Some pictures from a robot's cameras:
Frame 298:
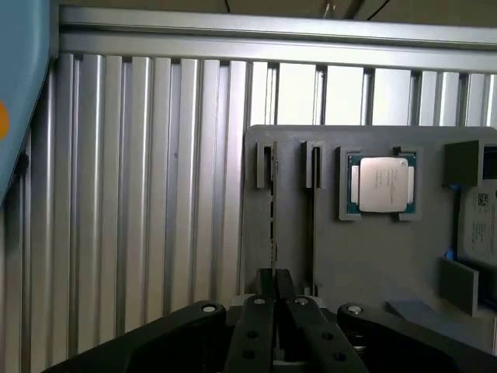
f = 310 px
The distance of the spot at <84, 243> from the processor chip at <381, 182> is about 24.6cm.
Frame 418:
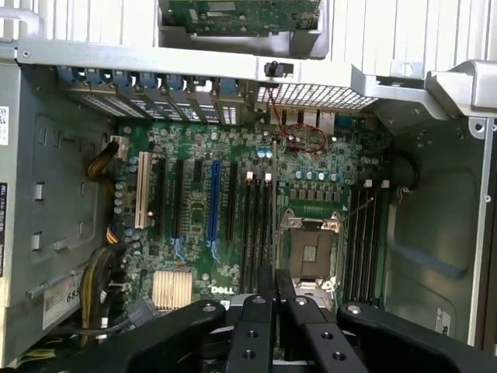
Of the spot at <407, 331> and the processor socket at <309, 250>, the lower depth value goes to the spot at <407, 331>.
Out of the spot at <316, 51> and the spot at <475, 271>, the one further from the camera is the spot at <316, 51>.
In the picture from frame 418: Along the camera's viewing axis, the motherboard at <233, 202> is 35.1cm out.
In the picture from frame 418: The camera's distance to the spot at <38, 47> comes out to 19.8cm.
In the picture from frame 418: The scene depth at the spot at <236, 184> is 35.3cm.
